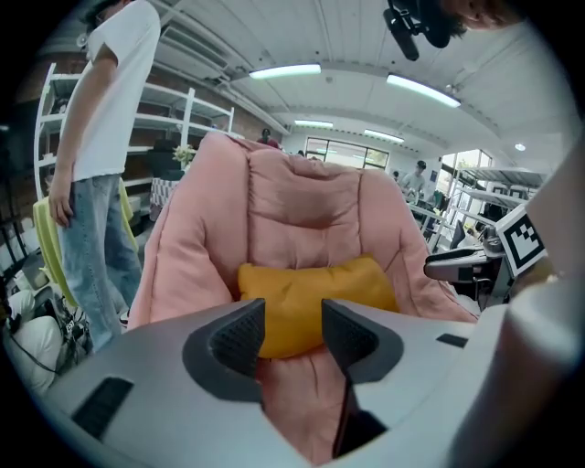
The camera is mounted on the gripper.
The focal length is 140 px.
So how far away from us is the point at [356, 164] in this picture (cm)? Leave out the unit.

461.4

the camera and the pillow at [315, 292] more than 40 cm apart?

no

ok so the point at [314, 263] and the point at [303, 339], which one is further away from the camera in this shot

point at [314, 263]

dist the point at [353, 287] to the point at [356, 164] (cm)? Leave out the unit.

554.8

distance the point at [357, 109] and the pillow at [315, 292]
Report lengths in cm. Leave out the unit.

455.8

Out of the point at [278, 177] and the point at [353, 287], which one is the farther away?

point at [278, 177]

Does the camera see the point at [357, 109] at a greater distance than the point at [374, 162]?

no

